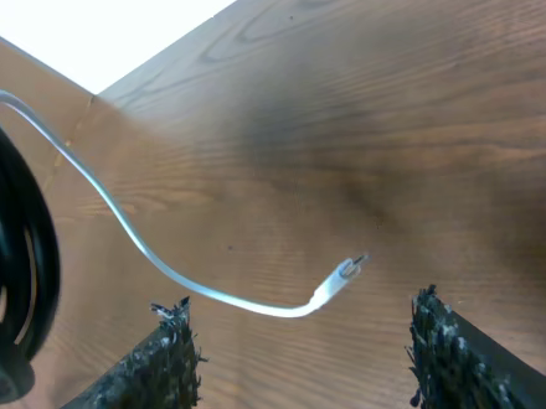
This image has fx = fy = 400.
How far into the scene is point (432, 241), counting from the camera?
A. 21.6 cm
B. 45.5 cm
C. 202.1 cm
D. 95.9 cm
A
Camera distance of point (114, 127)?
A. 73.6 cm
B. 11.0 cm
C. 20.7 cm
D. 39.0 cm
A
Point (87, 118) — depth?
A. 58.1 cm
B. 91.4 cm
B
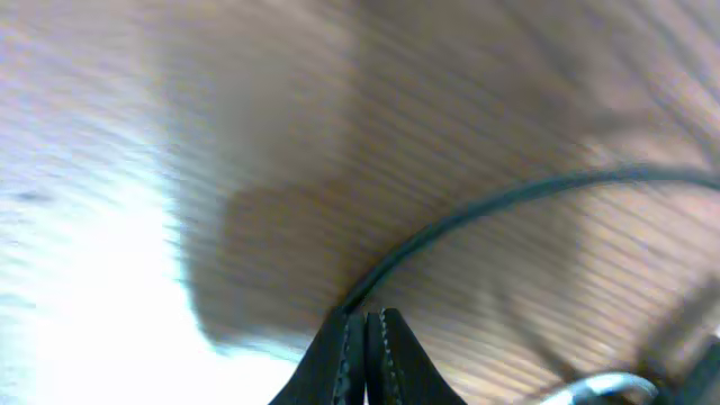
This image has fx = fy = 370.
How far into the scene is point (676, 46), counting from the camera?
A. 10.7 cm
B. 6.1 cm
A
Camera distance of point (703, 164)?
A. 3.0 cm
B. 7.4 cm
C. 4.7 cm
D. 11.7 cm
D
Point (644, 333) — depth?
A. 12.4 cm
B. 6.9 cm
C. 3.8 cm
A
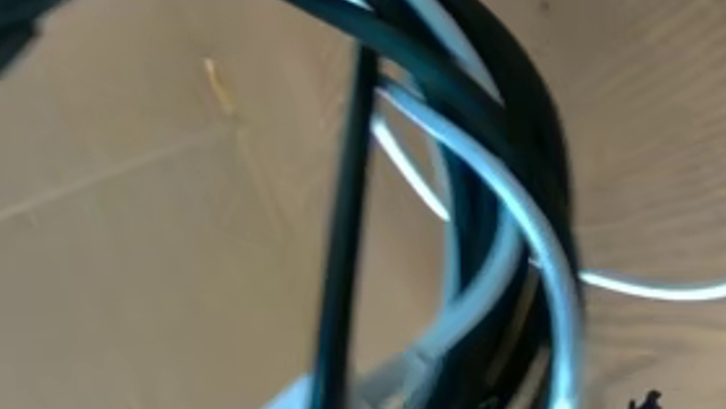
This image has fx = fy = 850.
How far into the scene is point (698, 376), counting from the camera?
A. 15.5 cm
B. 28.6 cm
B
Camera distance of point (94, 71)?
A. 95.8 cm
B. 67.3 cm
A
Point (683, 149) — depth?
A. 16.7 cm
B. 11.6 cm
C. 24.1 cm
C
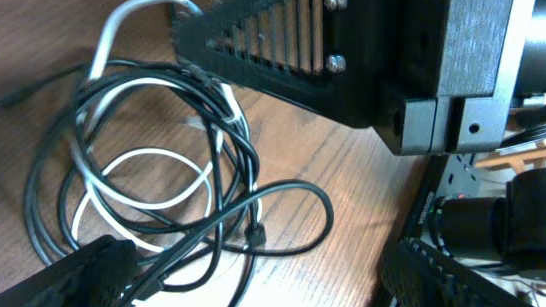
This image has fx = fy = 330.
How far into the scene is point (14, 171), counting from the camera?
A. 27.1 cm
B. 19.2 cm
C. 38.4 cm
B
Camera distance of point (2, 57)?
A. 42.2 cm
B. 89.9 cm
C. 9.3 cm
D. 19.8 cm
D
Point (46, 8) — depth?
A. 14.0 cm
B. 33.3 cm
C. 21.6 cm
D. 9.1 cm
C
